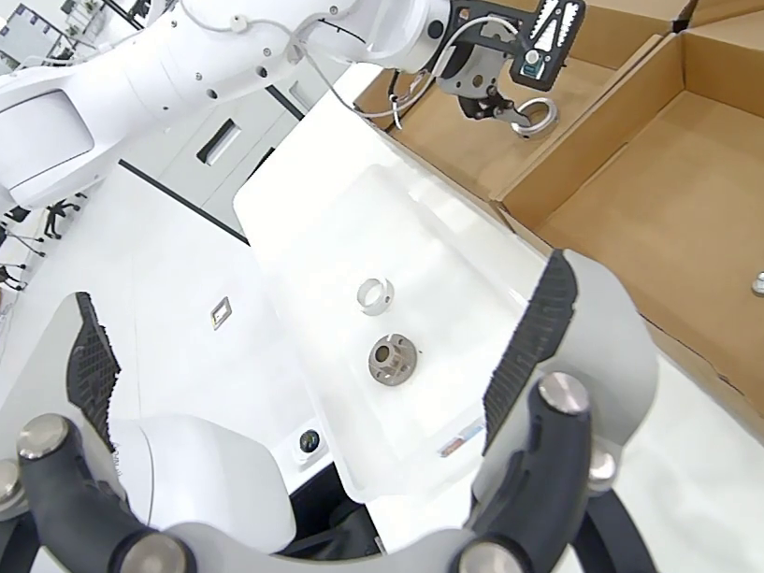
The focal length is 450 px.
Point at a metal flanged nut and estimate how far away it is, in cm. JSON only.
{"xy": [394, 354], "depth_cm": 46.2}
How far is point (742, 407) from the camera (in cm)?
25.1
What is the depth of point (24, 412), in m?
0.085
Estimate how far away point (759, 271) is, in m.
0.307
